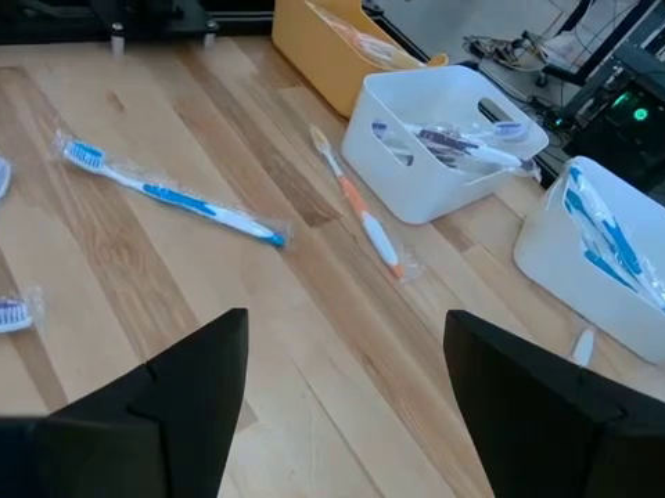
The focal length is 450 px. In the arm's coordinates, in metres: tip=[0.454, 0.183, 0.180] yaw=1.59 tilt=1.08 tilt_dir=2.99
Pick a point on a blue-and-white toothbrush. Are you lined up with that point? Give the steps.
Blue-and-white toothbrush: pixel (85, 154)
Going straight down, the gripper lands at: (221, 494)
Offset right in the image: about -0.135 m
Offset up in the image: about 0.221 m
Image right, in the arm's axes = (cos(yaw), sin(yaw)) = (cos(1.59), sin(1.59)) = (-0.019, 1.000)
Image up, in the arm's axes = (-sin(yaw), cos(yaw)) = (-1.000, -0.019)
Move = offset right * image right + offset up * image up = -0.135 * (-0.019, 1.000) + 0.221 * (-1.000, -0.019) = (-0.218, -0.139) m
New position = tip + move = (0.454, 0.183) + (-0.218, -0.139) = (0.236, 0.044) m
Length of the move = sqrt((-0.218)^2 + (-0.139)^2) = 0.259 m
Lined up (within 0.02 m)? 0.259 >= 0.02, so no
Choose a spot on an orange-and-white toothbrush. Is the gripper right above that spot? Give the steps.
Orange-and-white toothbrush: pixel (374, 228)
Going straight down, the gripper lands at: (221, 494)
Offset right in the image: about 0.112 m
Offset up in the image: about 0.224 m
Image right, in the arm's axes = (cos(yaw), sin(yaw)) = (cos(1.59), sin(1.59)) = (-0.019, 1.000)
Image up, in the arm's axes = (-sin(yaw), cos(yaw)) = (-1.000, -0.019)
Move = offset right * image right + offset up * image up = 0.112 * (-0.019, 1.000) + 0.224 * (-1.000, -0.019) = (-0.226, 0.108) m
New position = tip + move = (0.454, 0.183) + (-0.226, 0.108) = (0.228, 0.291) m
Length of the move = sqrt((-0.226)^2 + 0.108^2) = 0.250 m
Lined up (within 0.02 m)? 0.250 >= 0.02, so no
